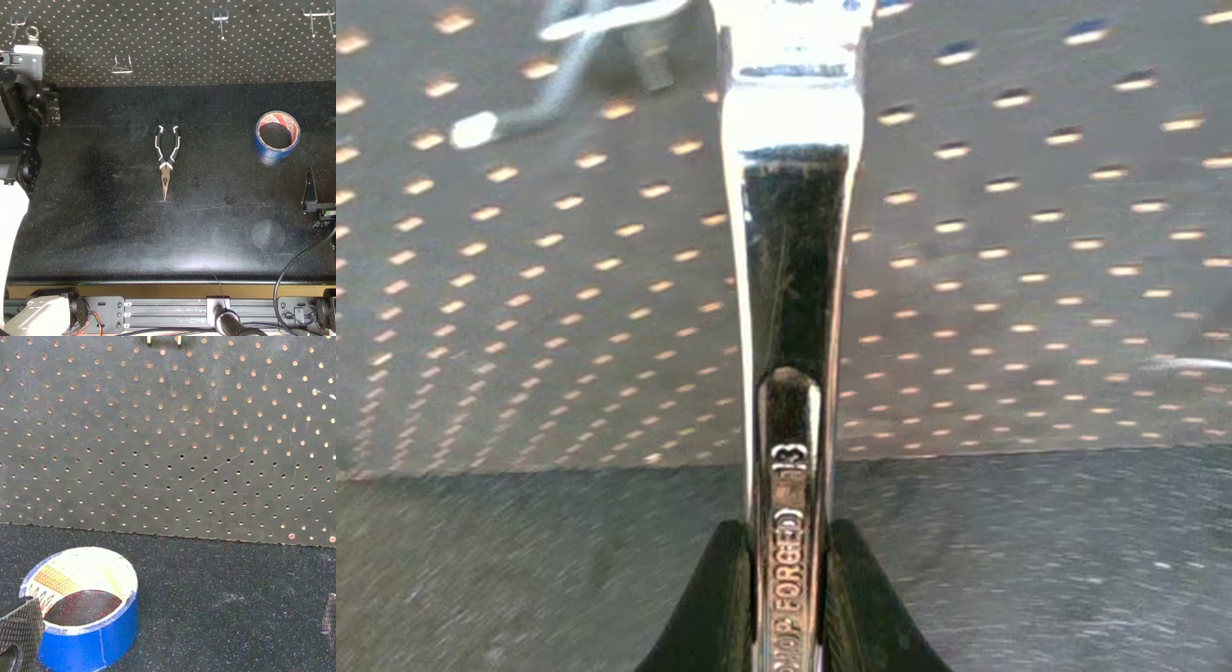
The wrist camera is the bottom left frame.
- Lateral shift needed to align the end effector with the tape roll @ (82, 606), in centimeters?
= 9.6 to the left
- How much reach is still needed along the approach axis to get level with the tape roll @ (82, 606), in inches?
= 5.0
